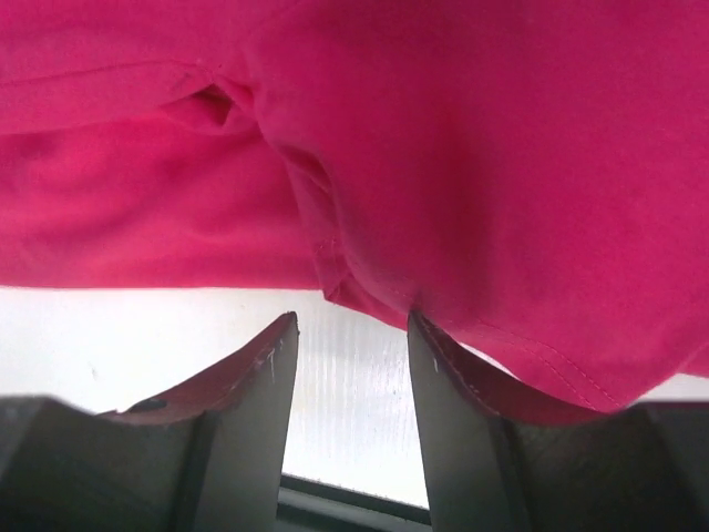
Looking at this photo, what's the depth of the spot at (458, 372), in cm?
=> 9.2 cm.
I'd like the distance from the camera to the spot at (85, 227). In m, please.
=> 0.185 m.
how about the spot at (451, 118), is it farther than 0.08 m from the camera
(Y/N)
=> Y.
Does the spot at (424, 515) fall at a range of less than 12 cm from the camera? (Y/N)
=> N.
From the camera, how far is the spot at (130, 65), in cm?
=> 13.2 cm.
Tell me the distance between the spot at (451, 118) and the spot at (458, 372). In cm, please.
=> 7.1 cm.
